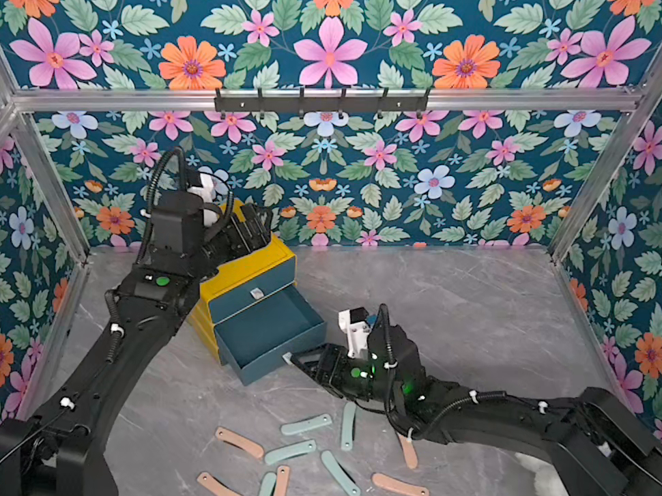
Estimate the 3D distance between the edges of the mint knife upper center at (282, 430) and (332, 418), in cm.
9.6
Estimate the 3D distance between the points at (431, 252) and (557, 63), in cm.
47.0
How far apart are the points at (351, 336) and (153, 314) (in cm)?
35.5
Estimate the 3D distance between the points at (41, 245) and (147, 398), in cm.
43.0
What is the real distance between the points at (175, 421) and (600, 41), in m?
1.033
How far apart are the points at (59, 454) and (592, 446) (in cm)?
49.2
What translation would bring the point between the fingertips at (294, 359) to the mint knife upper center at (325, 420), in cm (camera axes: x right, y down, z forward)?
5.8, 12.6, 8.3
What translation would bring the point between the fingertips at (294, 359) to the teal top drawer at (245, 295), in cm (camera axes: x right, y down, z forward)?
-8.7, -11.0, 2.5
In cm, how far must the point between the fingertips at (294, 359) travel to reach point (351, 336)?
11.2
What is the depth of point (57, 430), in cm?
45.2
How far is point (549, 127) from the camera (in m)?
1.014
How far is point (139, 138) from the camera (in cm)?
103.1
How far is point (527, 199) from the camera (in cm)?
115.0
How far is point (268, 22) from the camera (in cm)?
85.2
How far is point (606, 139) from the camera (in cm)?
102.8
